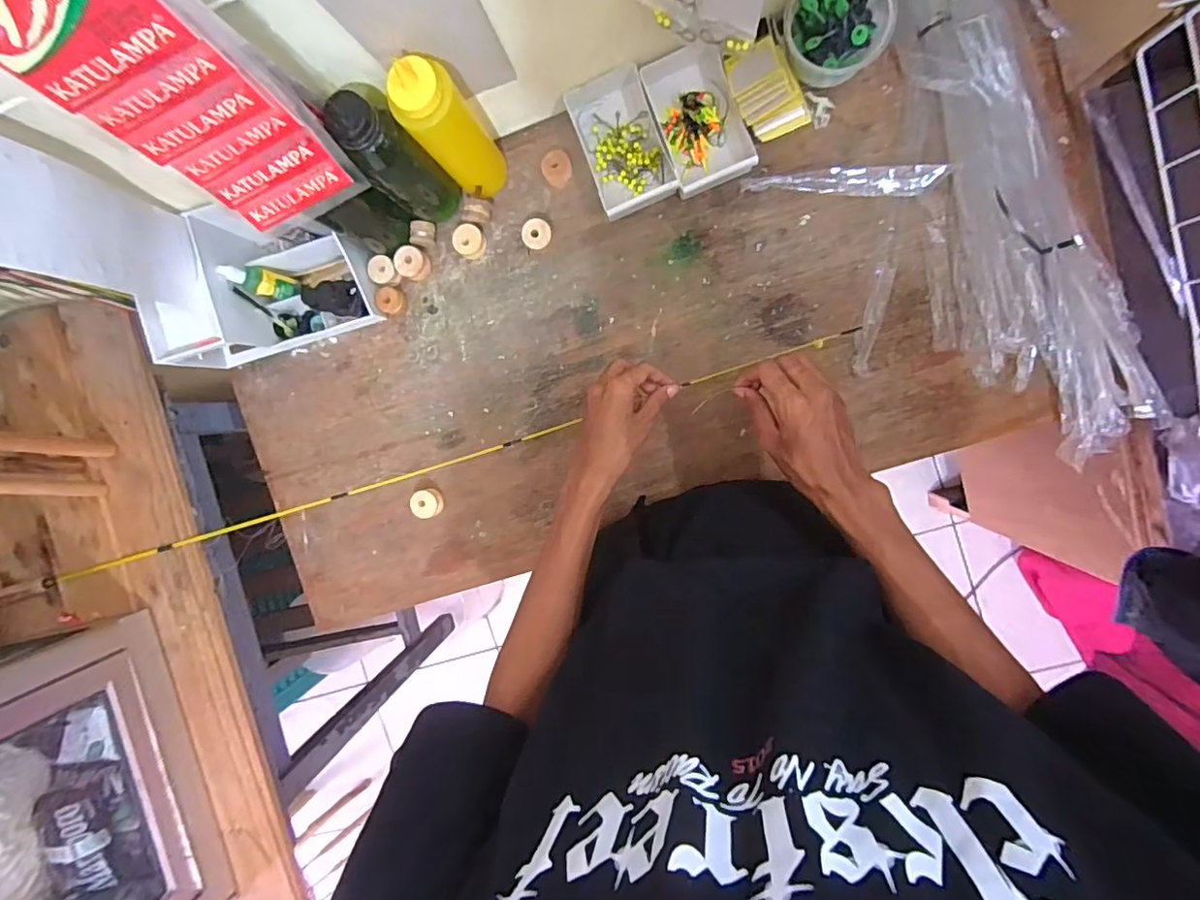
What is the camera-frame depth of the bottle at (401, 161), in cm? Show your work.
Edge pixels: (337, 90), (446, 221)
Real size across the view ≈ 17.3 cm
Size in pixels = √((446 − 337)² + (221 − 90)²) = 170 px
Focal length ≈ 550 px
Depth = focal length × real size ÷ size in pixels = 550 × 17.3 ÷ 170 = 56.0 cm
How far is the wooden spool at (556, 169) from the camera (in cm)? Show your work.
Edge pixels: (556, 149), (556, 188)
Real size across the view ≈ 4.5 cm
Size in pixels = 188 − 149 = 39 px
Depth = focal length × real size ÷ size in pixels = 550 × 4.5 ÷ 39 = 63.5 cm
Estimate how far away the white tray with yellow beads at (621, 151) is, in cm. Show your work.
Edge pixels: (597, 77), (645, 206)
Real size across the view ≈ 15.3 cm
Size in pixels = √((645 − 597)² + (206 − 77)²) = 138 px
Depth = focal length × real size ÷ size in pixels = 550 × 15.3 ÷ 138 = 61.0 cm
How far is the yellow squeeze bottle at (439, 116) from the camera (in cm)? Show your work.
Edge pixels: (396, 58), (494, 197)
Real size across the view ≈ 16.9 cm
Size in pixels = √((494 − 396)² + (197 − 58)²) = 170 px
Depth = focal length × real size ÷ size in pixels = 550 × 16.9 ÷ 170 = 54.7 cm
